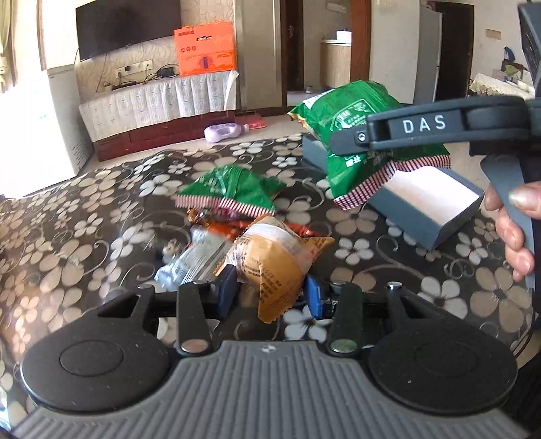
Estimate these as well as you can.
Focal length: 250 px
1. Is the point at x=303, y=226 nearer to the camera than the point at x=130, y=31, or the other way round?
The point at x=303, y=226 sits closer.
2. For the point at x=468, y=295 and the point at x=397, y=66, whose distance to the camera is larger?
I think the point at x=397, y=66.
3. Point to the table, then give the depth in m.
x=68, y=236, 0.31 m
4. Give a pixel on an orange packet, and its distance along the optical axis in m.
x=272, y=258, 0.12 m
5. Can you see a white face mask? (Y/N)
N
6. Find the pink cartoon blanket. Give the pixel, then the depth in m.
No pink cartoon blanket in view, so I can't say.
